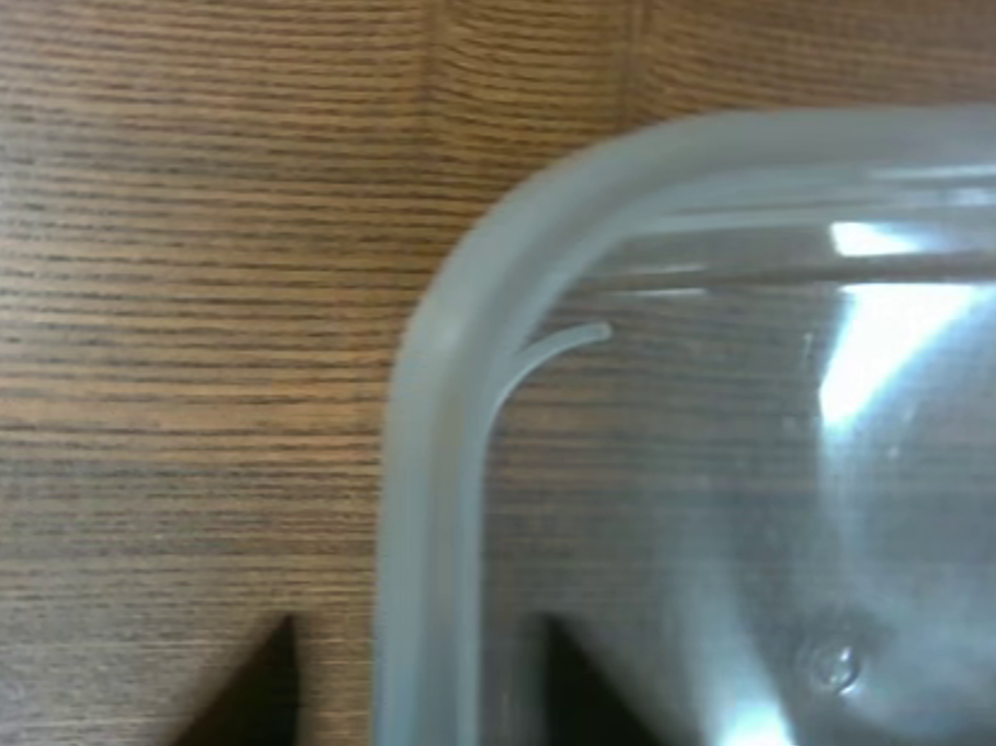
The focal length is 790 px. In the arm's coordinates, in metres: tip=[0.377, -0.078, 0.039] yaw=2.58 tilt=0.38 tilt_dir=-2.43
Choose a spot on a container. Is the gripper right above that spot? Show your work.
Container: at (796, 432)
Spot straight below the gripper: (390, 523)
Gap right in the picture ≈ 0.080 m
Gap up in the picture ≈ 0.017 m
Picture right, in the arm's axes = (cos(yaw), sin(yaw)) = (cos(2.58), sin(2.58)) = (-0.846, 0.533)
Picture up, in the arm's axes = (-sin(yaw), cos(yaw)) = (-0.533, -0.846)
Move = gap right · picture right + gap up · picture up = 0.080 · (-0.846, 0.533) + 0.017 · (-0.533, -0.846) = (-0.077, 0.028) m
Target = tip + move = (0.377, -0.078) + (-0.077, 0.028) = (0.300, -0.050) m
Length of the move = √((-0.077)² + 0.028²) = 0.082 m
Lined up (within 0.02 m)? 0.082 ≥ 0.02, so no
